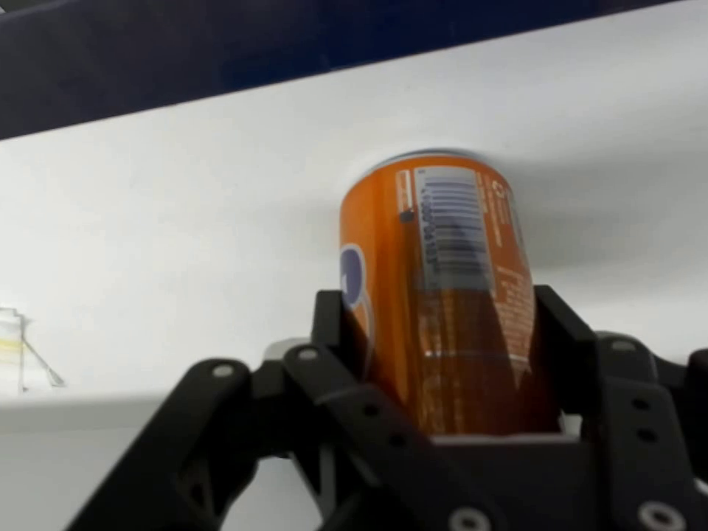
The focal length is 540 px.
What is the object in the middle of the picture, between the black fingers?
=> It is an orange drink can with a barcode on its side.
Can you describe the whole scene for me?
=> A black gripper reaches in from the bottom of the view, with its fingers on either side of an orange can. The can is on a plain white surface, and a dark blue band runs across the top. Part of a small line drawing or marking shows at the left edge.
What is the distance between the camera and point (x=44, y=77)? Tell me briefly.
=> Maybe 172 mm.
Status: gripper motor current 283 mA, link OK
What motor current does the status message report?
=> The status message reports a gripper motor current of 283 mA.
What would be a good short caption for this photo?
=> Black gripper around an orange can
